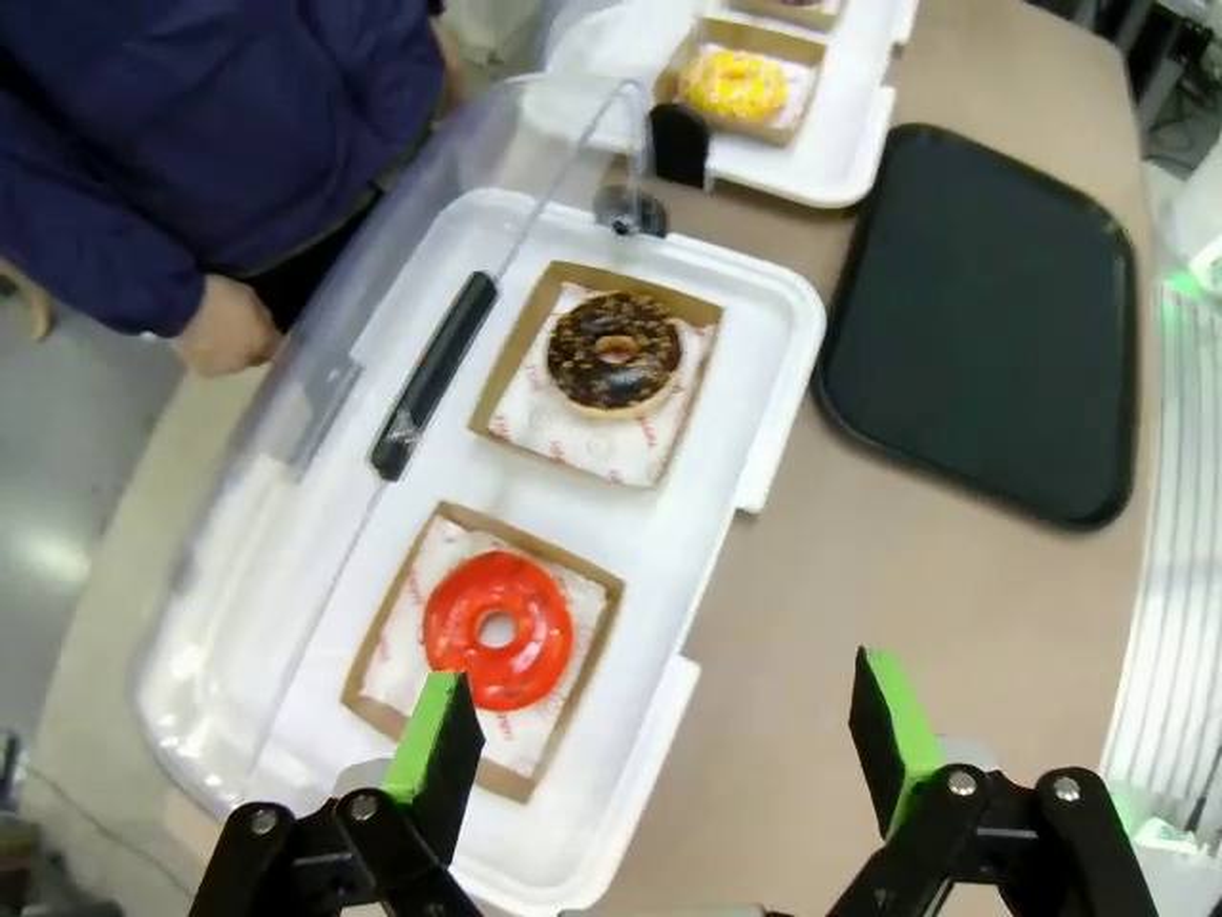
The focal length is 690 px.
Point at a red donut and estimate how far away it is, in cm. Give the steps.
Location: (510, 677)
Opposite edges: (443, 581), (561, 678)
Span in pixels = sqrt((561 - 443)**2 + (678 - 581)**2) = 153 px
True span ~ 8.9 cm
Depth = focal length * true span / span in pixels = 690 * 8.9 / 153 = 40.1 cm
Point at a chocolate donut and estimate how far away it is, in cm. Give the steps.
Location: (617, 348)
Opposite edges: (548, 355), (680, 355)
Span in pixels = 680 - 548 = 132 px
True span ~ 8.6 cm
Depth = focal length * true span / span in pixels = 690 * 8.6 / 132 = 45.0 cm
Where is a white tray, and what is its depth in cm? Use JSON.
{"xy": [541, 858], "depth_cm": 36.2}
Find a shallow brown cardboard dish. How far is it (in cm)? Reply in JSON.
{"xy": [503, 782], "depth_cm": 37.1}
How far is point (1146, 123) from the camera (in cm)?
119.6
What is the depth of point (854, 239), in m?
0.50
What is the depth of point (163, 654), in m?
0.26
